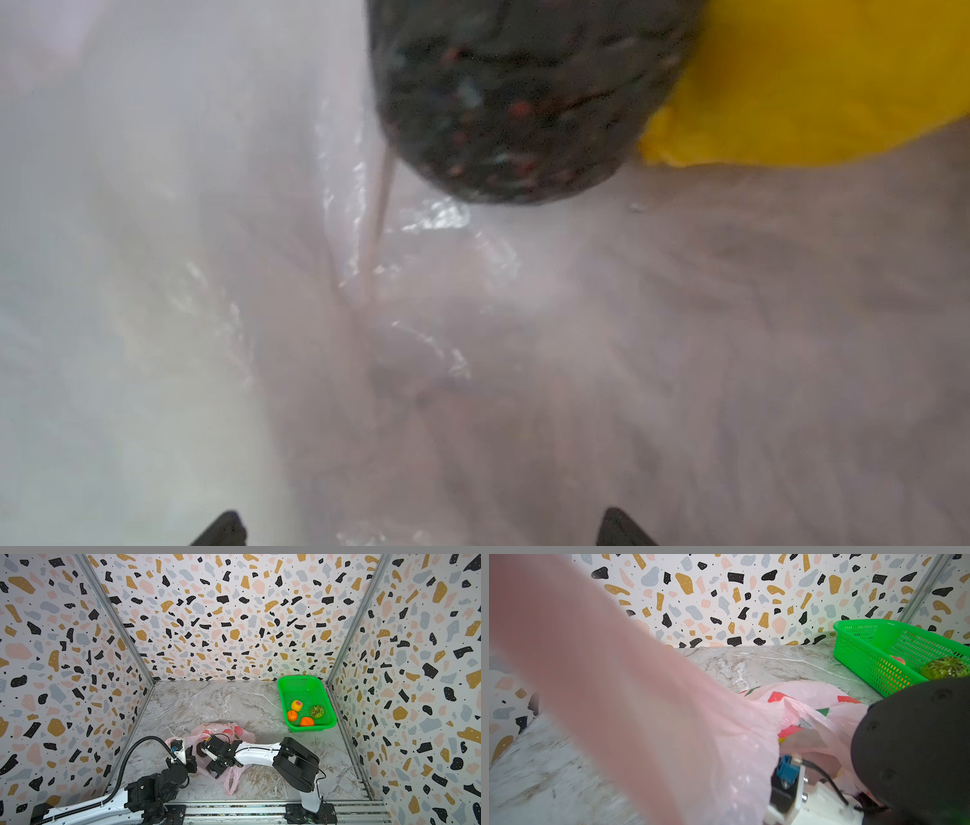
For alignment with the smooth yellow banana @ (850, 26), the direction of travel is right.
In the tool frame, the up-or-down offset from the tool line to the smooth yellow banana @ (850, 26) is 91 mm up.
Along where the gripper points, the separation between its tips and the smooth yellow banana @ (850, 26) is 7 mm.
